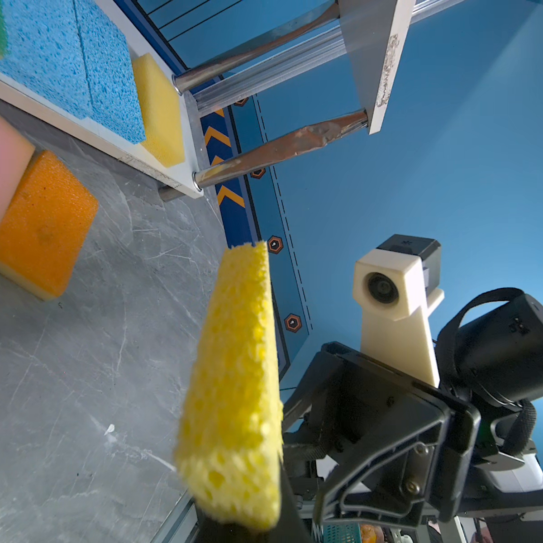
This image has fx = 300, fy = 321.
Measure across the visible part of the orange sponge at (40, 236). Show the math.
Real span ~ 11.3 cm
Edges: (14, 281), (76, 178)
Span in the image = sqrt((76 - 14)**2 + (281 - 178)**2) = 120 px
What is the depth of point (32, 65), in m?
0.216
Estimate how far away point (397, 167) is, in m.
0.723
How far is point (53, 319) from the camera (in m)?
0.273
